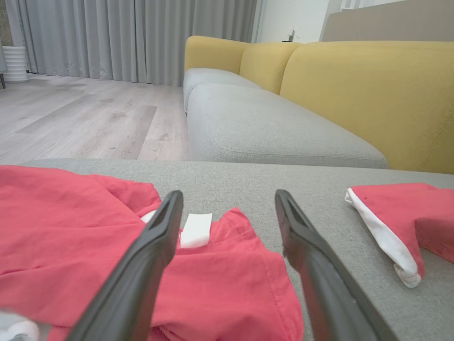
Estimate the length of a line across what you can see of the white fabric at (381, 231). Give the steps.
Physical span ≈ 12.0 cm
Opposite edges: (351, 188), (418, 284)
Span in the image = √((418 - 351)² + (284 - 188)²) = 117 px
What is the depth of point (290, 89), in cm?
144.6
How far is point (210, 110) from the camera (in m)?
0.846
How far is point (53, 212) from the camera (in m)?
0.193
